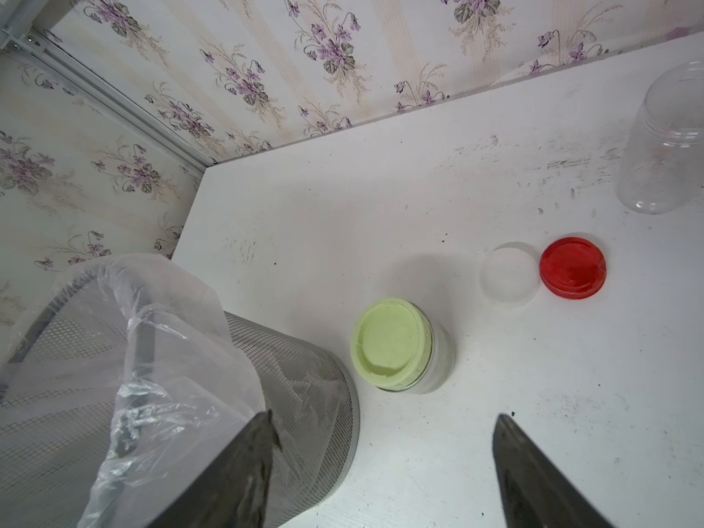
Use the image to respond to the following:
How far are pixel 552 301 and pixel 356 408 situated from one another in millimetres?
263

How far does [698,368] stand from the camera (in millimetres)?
230

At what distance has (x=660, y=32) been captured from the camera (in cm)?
36.0

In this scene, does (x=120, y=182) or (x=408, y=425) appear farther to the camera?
(x=120, y=182)

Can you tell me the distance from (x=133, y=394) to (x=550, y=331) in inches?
13.93

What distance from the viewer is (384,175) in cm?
50.5

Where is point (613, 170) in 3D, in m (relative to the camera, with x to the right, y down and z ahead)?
(0.309, -0.103, 0.319)

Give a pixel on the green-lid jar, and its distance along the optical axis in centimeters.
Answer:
(400, 344), 27.6 centimeters

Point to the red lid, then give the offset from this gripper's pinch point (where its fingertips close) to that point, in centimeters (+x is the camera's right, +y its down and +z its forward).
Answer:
[573, 267], offset (23.1, -4.6, 20.4)

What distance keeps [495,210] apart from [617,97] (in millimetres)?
198

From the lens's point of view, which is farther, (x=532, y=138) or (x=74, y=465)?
(x=532, y=138)

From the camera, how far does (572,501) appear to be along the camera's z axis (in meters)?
0.057

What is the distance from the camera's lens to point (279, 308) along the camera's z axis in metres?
0.523

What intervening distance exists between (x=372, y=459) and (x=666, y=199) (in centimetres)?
40.8

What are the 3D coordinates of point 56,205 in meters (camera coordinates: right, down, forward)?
(-0.590, -0.110, 0.656)

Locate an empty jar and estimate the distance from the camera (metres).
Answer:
[681, 137], 0.207 metres

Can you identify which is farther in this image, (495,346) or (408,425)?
(408,425)

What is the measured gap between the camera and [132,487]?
152mm

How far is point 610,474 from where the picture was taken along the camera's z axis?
0.240 metres

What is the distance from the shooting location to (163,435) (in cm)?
16.1
